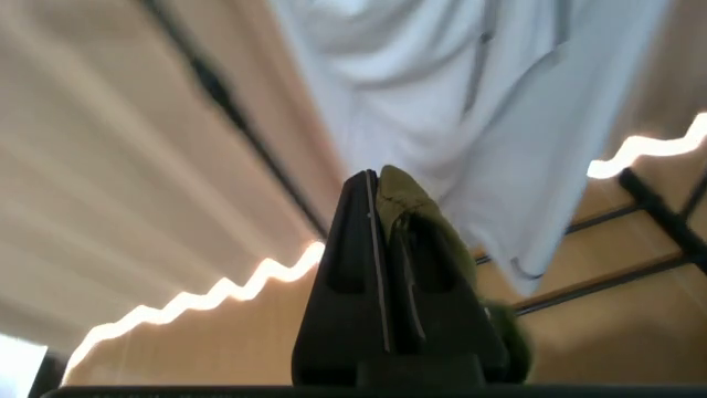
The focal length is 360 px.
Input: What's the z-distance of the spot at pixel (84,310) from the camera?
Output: about 1211 millimetres
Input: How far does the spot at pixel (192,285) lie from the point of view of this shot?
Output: about 1229 millimetres
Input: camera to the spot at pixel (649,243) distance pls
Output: about 868 millimetres
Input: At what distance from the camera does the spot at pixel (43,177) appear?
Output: about 772 millimetres
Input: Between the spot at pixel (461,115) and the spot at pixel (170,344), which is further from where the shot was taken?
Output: the spot at pixel (170,344)
